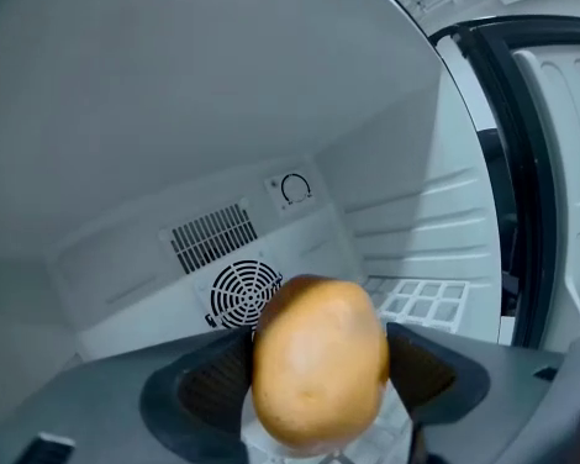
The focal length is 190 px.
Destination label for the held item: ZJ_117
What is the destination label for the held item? The destination label is ZJ_117.
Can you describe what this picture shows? A gripper holds a smooth yellow-brown object that looks like a potato inside a white fridge or freezer with vents on its back wall and a white wire or plastic rack.
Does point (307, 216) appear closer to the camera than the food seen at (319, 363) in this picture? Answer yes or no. no
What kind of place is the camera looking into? It is looking into the inside of a white fridge or freezer.
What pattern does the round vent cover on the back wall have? Concentric rings with spokes
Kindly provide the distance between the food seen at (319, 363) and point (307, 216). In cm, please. 22.9
